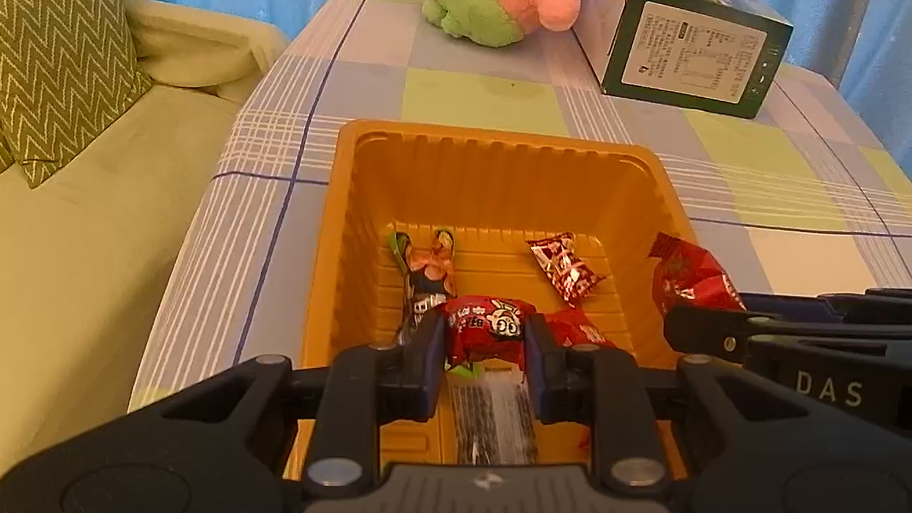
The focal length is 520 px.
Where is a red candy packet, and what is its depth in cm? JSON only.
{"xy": [483, 327], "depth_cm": 14.4}
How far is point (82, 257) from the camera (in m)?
0.629
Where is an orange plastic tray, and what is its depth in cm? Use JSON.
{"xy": [506, 190], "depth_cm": 34.7}
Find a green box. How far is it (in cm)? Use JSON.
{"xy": [687, 43], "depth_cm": 49.1}
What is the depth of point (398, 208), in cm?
34.3
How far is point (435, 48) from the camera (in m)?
0.540
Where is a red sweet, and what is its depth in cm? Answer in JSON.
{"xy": [564, 268], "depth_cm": 32.6}
